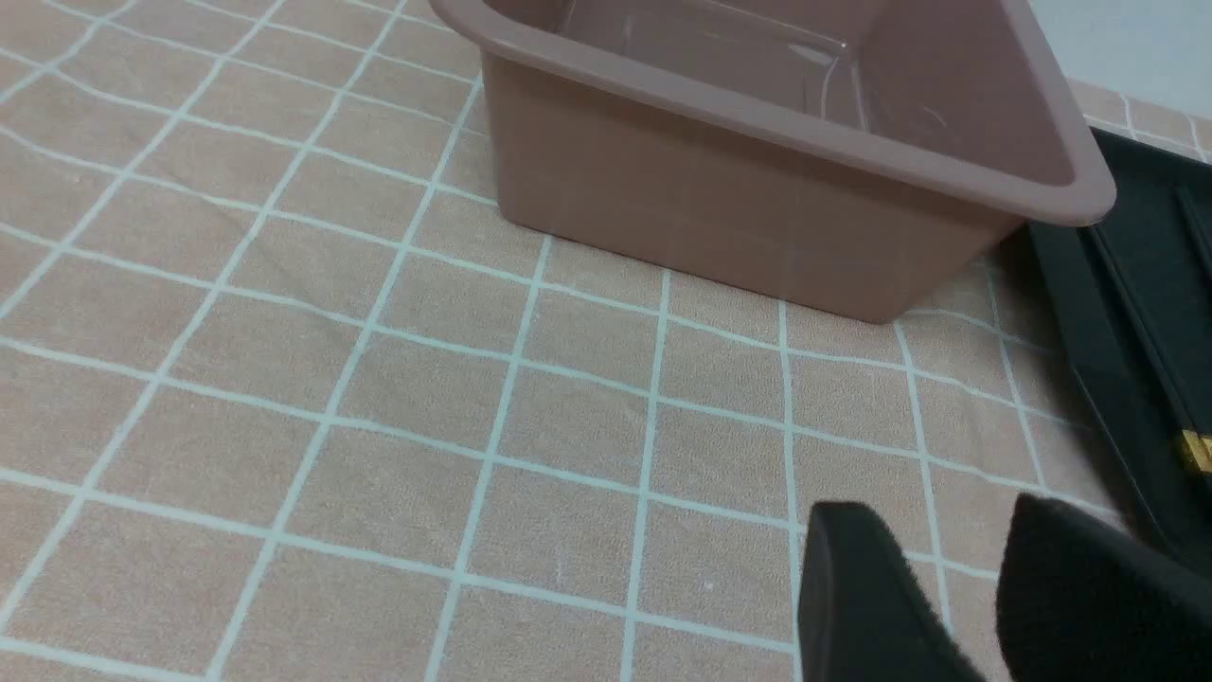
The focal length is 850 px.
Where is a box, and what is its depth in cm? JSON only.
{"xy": [738, 209], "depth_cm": 29.1}
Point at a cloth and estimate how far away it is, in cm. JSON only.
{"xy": [379, 397], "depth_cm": 25.6}
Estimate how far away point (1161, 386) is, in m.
0.344
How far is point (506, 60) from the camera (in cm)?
24.4
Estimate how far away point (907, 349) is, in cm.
33.2
